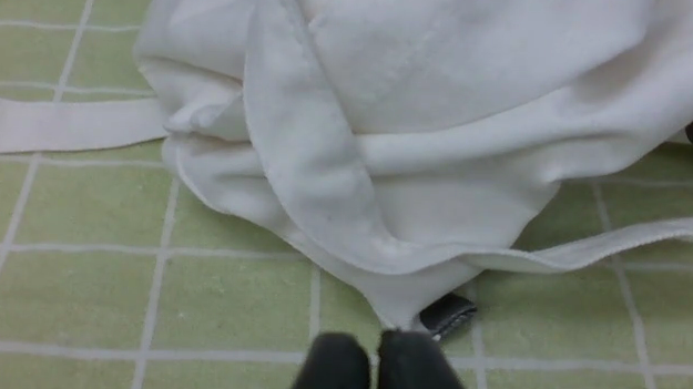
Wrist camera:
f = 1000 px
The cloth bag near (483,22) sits 24.6 cm from the camera.
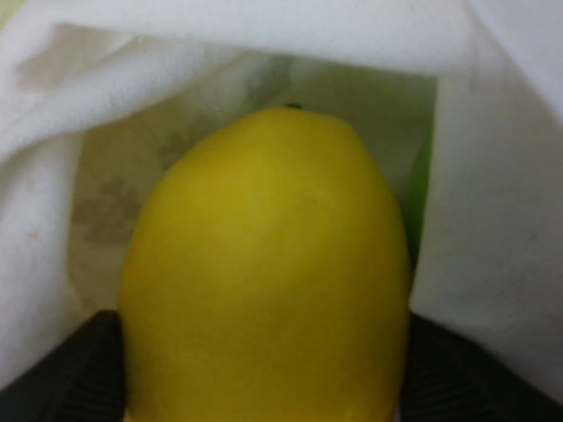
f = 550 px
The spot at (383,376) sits 10.6 cm from the camera.
